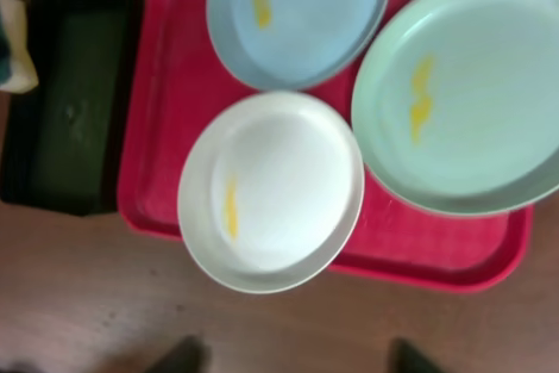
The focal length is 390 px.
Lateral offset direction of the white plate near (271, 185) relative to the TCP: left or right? left
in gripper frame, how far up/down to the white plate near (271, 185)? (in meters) 0.059 down
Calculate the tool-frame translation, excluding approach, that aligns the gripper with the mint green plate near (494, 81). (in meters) 0.155 right, then 0.040 up
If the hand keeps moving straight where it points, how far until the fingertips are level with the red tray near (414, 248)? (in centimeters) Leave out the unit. 20.9
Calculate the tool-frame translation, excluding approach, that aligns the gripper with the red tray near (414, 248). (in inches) 3.9 right, then 3.5 down
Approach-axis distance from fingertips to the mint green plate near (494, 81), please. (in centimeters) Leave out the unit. 24.5
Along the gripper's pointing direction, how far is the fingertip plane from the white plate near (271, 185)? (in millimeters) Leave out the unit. 278
